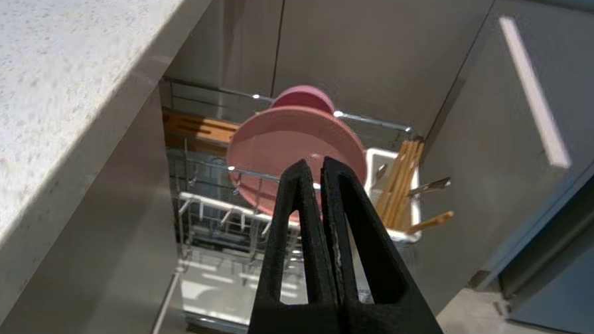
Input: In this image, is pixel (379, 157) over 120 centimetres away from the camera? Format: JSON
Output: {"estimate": false}
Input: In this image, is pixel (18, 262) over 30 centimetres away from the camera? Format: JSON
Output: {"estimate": false}
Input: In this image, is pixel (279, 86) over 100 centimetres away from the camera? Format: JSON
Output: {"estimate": false}
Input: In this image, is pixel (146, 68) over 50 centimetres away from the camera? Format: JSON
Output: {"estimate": false}
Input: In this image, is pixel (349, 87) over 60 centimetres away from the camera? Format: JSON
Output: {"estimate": true}
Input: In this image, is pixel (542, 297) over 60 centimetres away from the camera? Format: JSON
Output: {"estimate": true}
